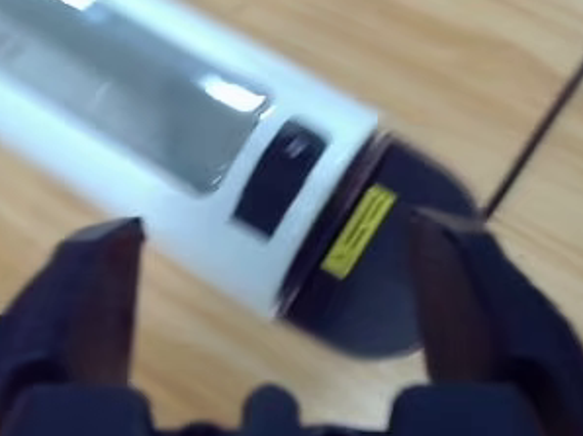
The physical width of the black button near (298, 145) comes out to 0.8 inches.
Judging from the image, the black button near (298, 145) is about 1.7 inches long.
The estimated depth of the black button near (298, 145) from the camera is 9.0 inches.
